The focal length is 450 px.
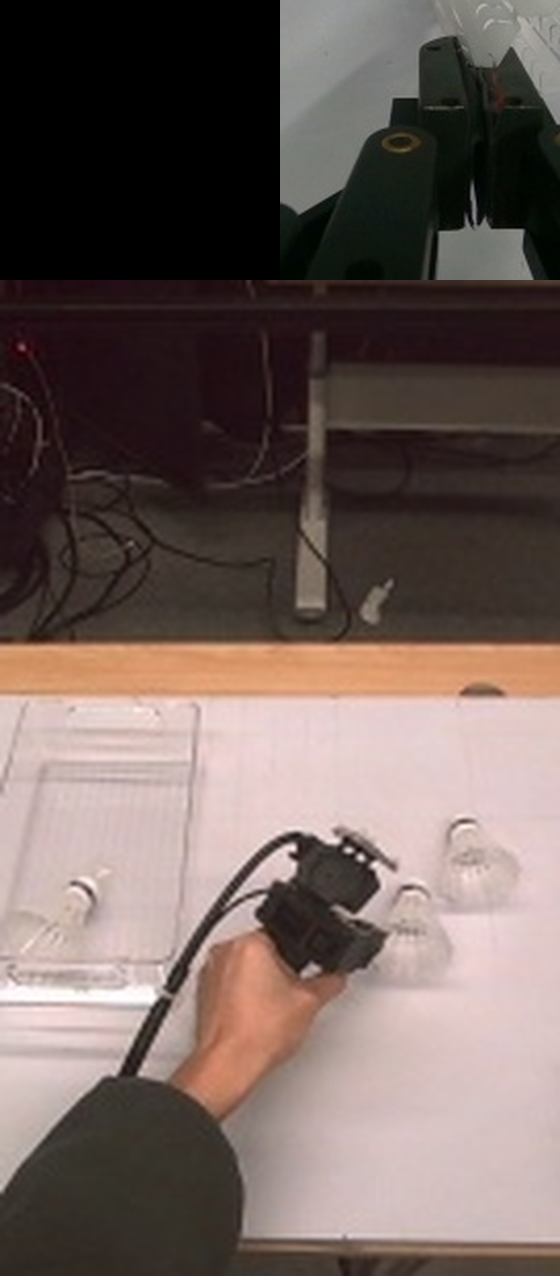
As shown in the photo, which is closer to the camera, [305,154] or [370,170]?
[370,170]

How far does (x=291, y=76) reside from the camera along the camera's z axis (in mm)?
121

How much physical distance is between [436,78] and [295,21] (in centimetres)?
5.2

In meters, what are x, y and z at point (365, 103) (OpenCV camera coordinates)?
(-0.015, -0.010, 0.122)

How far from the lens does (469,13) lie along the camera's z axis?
9.5cm

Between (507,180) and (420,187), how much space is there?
0.081 feet

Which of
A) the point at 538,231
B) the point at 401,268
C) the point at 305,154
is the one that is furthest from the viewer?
the point at 305,154

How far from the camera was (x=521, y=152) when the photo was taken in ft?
0.277

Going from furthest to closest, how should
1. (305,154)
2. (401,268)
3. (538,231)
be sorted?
(305,154) > (538,231) > (401,268)

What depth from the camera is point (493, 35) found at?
95 mm

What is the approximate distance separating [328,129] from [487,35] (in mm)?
51

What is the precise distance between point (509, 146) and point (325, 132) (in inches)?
2.19

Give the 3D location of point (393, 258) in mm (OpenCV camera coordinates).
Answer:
(-3, 14, 56)

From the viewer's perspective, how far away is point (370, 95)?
0.402 feet

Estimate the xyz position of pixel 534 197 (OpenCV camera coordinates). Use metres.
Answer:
(0.021, 0.010, 0.081)

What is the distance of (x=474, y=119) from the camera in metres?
0.090

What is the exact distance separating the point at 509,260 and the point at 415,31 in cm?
6.9

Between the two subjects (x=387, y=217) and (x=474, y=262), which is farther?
(x=474, y=262)

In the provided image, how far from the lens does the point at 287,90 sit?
120 millimetres

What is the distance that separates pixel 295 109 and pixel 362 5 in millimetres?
35

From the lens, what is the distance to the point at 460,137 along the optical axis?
8.5 cm

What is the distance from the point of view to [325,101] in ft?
0.397

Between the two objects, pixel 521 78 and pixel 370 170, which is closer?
pixel 370 170
